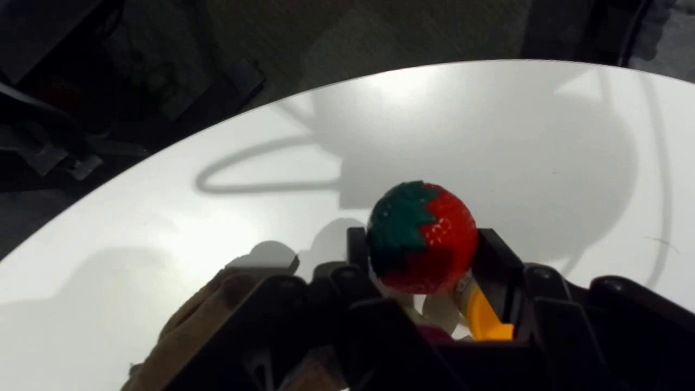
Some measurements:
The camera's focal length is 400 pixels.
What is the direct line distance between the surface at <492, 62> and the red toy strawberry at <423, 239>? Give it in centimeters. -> 16.4 cm
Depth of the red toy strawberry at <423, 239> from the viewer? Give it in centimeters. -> 14.5 cm
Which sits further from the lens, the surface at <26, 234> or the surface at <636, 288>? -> the surface at <26, 234>
